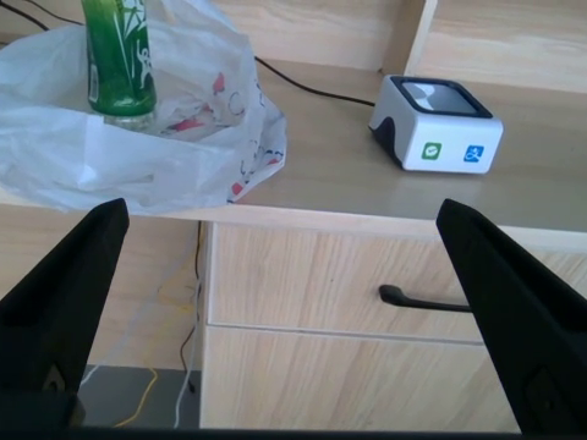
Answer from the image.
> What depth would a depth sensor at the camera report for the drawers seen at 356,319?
about 14.6 inches
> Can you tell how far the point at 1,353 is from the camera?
about 2.6 inches
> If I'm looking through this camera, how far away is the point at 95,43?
about 13.7 inches
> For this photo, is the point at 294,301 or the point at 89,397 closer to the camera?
the point at 294,301
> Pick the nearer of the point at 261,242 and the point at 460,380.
the point at 261,242
